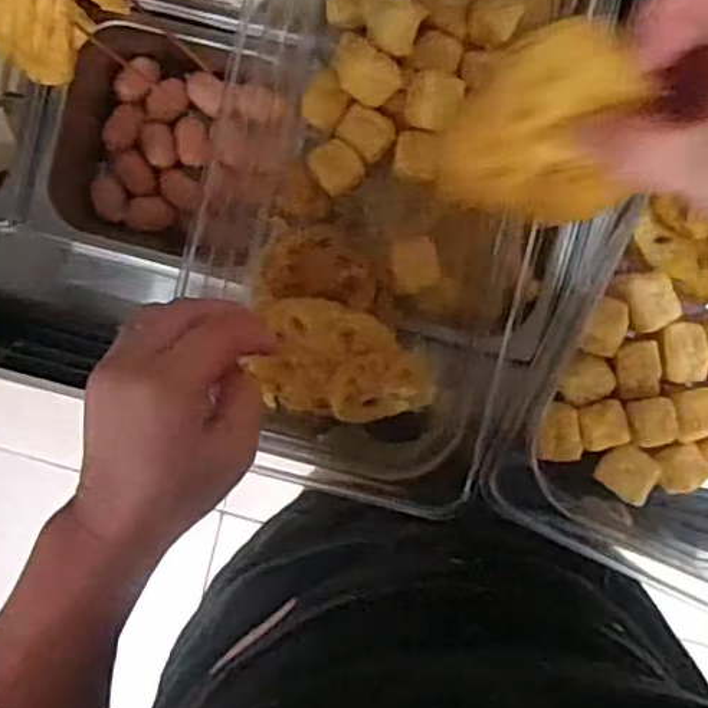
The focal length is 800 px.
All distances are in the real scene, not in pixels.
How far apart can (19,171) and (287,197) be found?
0.182m

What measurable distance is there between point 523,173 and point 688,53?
0.070 meters

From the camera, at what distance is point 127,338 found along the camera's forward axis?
36.2cm

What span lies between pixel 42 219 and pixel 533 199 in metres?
0.349

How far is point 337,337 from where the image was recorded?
0.477 m

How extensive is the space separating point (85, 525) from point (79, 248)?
243mm

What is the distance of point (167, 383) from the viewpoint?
0.333m

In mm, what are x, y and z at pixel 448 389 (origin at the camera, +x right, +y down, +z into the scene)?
(58, 21, 509)

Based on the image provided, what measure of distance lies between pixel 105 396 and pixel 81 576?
0.077 metres

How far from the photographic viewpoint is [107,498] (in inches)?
13.40

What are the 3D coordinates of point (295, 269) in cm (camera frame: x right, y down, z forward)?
(-3.7, -5.3, 49.1)

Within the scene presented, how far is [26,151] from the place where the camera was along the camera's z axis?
51.8 cm

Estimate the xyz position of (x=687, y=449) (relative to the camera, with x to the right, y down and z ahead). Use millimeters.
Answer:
(193, 54, 476)

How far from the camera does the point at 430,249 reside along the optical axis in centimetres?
47.3

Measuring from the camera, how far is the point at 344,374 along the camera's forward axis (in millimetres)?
482

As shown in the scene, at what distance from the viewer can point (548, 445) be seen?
0.478 m

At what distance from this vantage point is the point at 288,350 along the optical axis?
0.483m
